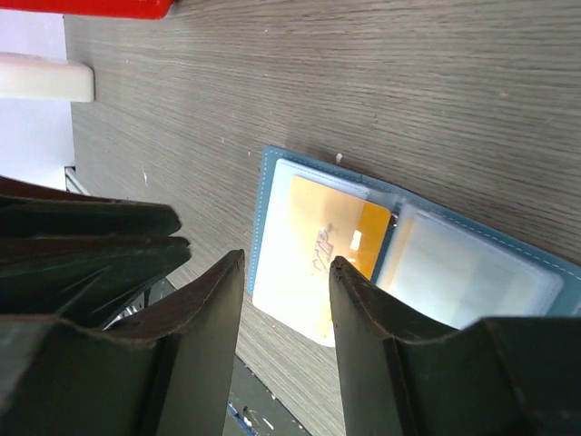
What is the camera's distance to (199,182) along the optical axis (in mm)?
304

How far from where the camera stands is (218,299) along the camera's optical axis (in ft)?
0.314

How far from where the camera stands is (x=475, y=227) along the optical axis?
0.140 meters

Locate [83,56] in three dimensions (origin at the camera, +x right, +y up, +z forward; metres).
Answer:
(-0.294, 0.226, 0.495)

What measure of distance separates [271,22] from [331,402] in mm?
236

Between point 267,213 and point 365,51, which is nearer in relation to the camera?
point 365,51

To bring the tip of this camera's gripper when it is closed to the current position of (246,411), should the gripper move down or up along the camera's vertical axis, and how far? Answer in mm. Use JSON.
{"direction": "down", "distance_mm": 148}

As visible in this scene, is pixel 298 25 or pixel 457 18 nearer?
pixel 457 18

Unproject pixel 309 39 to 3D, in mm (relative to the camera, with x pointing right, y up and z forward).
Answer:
(9, 97, 192)

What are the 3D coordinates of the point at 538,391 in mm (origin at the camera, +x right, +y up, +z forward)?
(22, -15, 31)

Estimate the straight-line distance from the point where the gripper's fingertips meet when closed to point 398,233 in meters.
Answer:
0.052

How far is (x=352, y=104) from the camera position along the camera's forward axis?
17.8 centimetres

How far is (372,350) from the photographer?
2.67 inches

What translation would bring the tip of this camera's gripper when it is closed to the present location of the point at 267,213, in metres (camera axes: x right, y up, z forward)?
(-0.011, 0.020, 0.053)

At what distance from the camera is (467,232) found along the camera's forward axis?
0.138 m

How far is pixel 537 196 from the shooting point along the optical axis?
0.126m

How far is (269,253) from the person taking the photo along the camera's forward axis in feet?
0.670

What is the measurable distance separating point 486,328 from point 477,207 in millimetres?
121

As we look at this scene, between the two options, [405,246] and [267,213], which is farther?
[267,213]

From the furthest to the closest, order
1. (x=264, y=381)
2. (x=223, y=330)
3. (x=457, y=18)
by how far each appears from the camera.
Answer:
(x=264, y=381), (x=457, y=18), (x=223, y=330)

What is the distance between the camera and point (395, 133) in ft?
0.536

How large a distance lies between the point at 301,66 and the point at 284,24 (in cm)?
2.9

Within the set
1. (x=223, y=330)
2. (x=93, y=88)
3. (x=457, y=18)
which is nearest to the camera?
(x=223, y=330)

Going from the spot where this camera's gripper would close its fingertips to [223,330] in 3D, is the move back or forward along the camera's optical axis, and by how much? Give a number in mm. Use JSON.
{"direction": "back", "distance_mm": 46}

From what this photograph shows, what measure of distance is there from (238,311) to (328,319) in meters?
0.070

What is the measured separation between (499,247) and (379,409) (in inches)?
3.54

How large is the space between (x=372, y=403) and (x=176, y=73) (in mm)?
308
